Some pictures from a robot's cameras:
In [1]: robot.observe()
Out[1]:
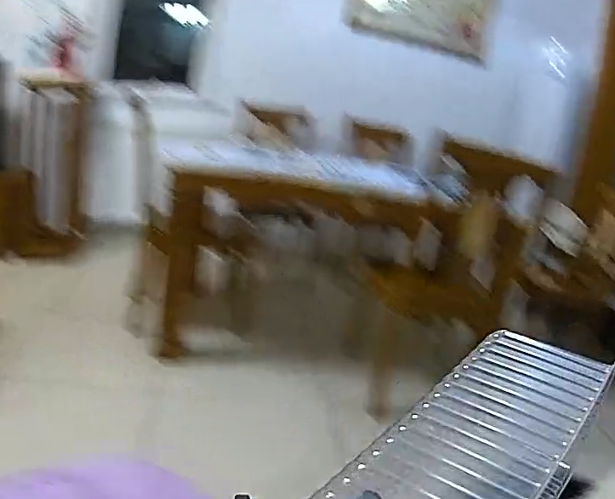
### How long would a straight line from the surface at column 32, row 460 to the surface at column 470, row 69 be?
It comes to 10.9 feet.

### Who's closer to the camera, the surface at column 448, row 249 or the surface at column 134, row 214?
The closer one is the surface at column 448, row 249.

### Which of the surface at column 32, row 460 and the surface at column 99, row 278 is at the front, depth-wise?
The surface at column 32, row 460 is closer.

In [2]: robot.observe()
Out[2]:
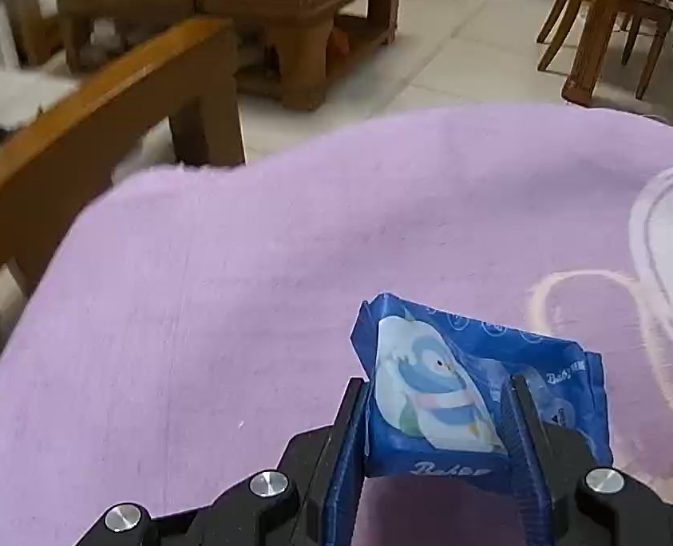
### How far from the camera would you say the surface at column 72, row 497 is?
Maybe 0.4 feet.

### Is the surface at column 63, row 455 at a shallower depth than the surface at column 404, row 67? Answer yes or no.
yes

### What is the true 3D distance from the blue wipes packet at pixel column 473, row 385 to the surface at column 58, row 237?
2.2 feet or so.

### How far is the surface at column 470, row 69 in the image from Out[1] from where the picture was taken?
I'd say 10.8 feet.

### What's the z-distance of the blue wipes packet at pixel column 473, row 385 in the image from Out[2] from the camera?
About 0.4 feet from the camera.

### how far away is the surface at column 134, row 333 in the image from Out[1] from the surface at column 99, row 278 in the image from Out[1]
Around 2.3 feet, point to point.

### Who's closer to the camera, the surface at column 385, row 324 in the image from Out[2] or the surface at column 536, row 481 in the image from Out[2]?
Pretty sure it's the surface at column 536, row 481 in the image from Out[2].

